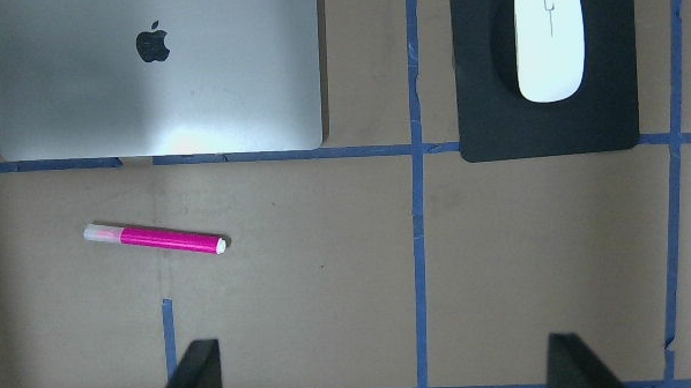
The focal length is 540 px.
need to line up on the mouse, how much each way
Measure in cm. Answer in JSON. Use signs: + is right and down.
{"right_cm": 16.2, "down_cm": -15.3}
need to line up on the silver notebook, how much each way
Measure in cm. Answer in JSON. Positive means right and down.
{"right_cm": -17.7, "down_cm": -13.2}
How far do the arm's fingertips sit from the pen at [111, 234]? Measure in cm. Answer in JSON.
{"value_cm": 40.8}
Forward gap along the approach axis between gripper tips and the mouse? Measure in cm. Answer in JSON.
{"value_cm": 31.7}
